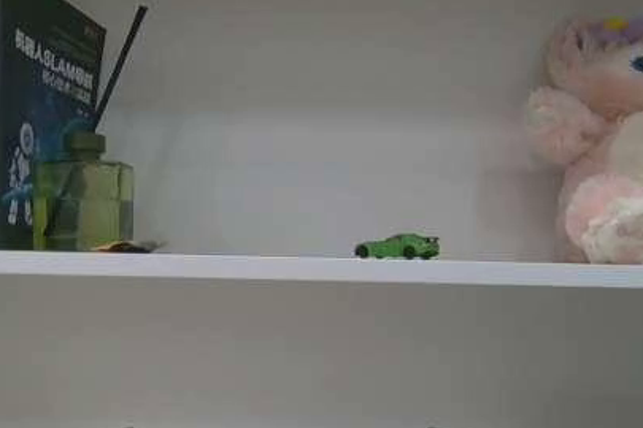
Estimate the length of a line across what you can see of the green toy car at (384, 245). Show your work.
Real size: about 7.9 cm
Edges: (356, 245), (438, 245)
Size in pixels = 438 - 356 = 82 px
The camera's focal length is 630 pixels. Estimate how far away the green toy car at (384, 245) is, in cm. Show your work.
Depth = focal length * real size / size in pixels = 630 * 7.9 / 82 = 60.7 cm
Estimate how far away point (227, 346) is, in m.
0.749
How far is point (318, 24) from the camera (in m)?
0.722
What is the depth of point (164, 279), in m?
0.745
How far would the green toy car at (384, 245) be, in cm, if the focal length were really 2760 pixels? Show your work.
Depth = focal length * real size / size in pixels = 2760 * 7.9 / 82 = 265.9 cm
